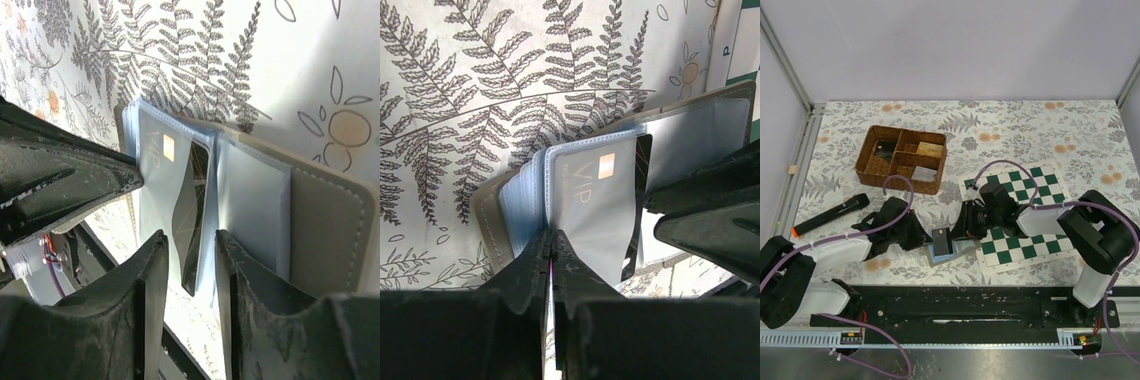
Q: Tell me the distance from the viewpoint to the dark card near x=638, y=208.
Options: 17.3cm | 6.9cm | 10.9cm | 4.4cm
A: 17.3cm
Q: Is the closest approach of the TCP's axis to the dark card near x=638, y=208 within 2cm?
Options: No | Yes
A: No
